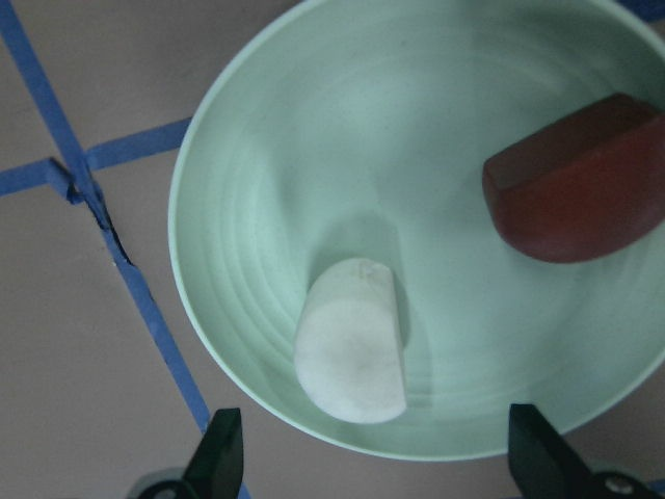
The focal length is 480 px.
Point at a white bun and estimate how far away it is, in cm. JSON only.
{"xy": [351, 341], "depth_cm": 17.8}
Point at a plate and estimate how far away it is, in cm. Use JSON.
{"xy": [313, 125], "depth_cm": 17.9}
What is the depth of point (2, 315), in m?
0.235
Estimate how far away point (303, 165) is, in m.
0.187
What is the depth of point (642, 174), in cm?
14.0
